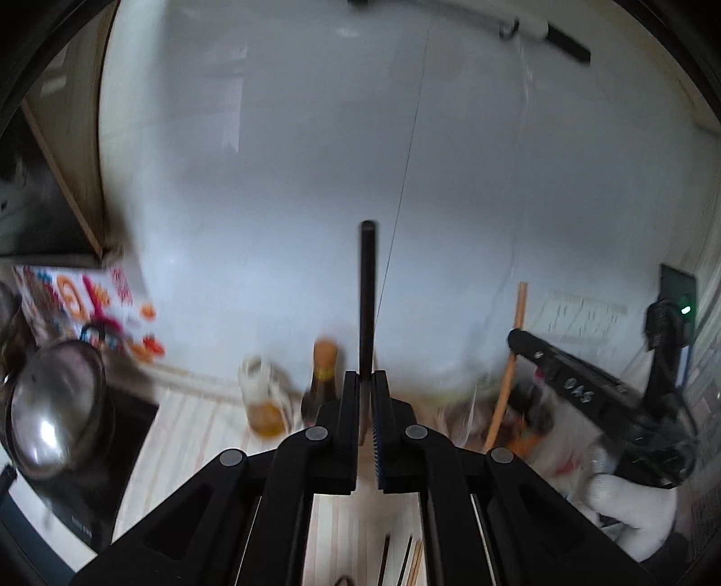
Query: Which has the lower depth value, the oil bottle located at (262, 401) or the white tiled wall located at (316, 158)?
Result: The white tiled wall.
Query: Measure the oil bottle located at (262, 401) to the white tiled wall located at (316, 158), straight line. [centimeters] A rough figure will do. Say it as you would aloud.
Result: Thirty-five centimetres.
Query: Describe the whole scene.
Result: A black two-fingered gripper reaches over a light countertop, holding a dark, slender stick upright in front of a pale wall. Cookware sits on a black stovetop to the left, and bottles stand against the wall. On the right are a second black device with a small green light, a white-gloved hand and some blurry clutter.
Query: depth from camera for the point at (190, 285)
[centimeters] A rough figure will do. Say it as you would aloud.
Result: Thirty-six centimetres.
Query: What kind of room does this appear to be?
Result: A kitchen
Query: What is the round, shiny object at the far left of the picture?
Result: It is a metal pan or pot lid.
